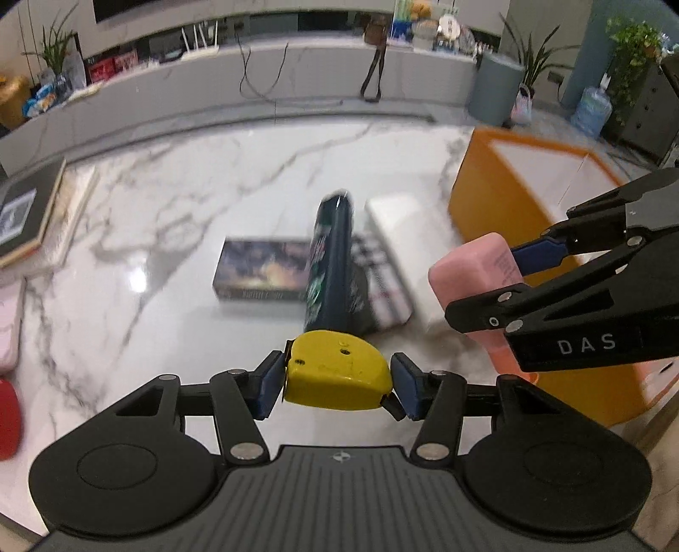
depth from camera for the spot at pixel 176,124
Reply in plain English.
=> Maybe 1.27 m.
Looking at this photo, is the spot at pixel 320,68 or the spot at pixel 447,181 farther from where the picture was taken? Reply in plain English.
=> That's the spot at pixel 320,68.
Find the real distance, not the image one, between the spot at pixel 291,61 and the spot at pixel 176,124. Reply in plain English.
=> About 0.64 m.
